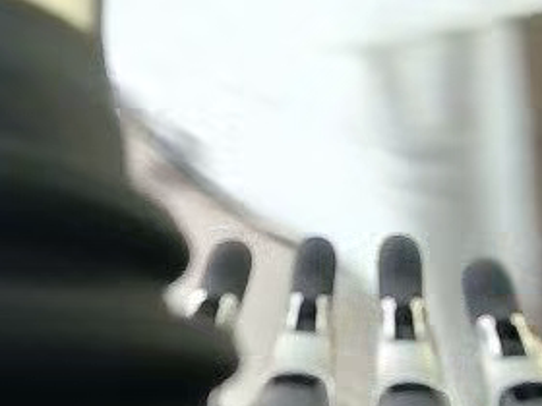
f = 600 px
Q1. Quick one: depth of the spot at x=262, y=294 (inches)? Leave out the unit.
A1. 32.2

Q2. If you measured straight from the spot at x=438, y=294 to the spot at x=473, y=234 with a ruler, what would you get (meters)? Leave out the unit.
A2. 0.077

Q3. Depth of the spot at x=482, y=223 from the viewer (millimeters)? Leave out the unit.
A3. 648

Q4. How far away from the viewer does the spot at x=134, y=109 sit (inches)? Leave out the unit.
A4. 46.6

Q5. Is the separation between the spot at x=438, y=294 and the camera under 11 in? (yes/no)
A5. No

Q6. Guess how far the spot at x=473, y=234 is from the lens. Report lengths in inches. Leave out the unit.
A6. 25.6

